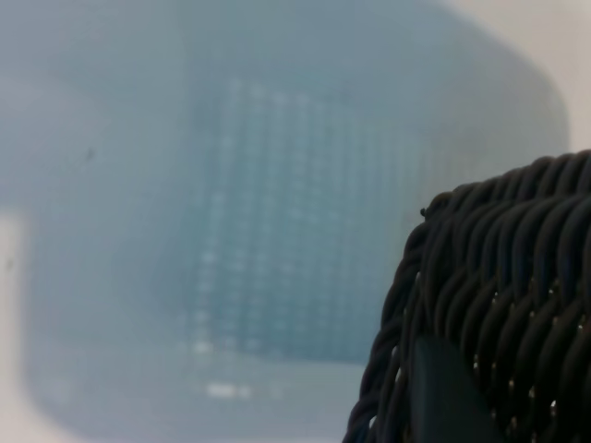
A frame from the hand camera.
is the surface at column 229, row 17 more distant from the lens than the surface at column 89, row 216 Yes.
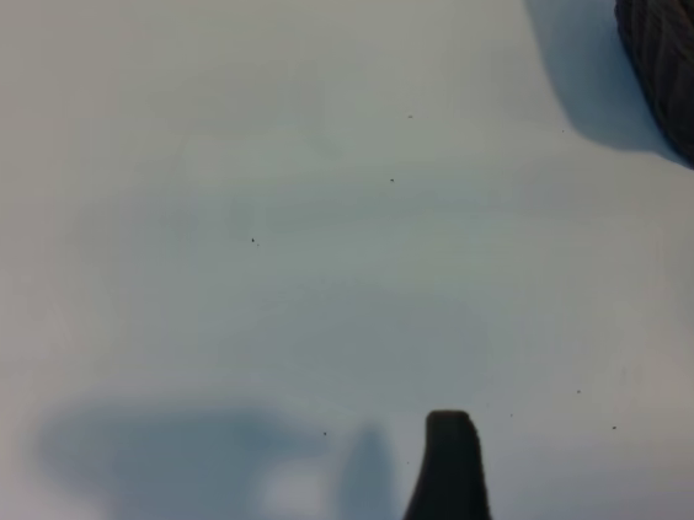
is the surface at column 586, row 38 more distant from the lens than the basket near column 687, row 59 Yes.
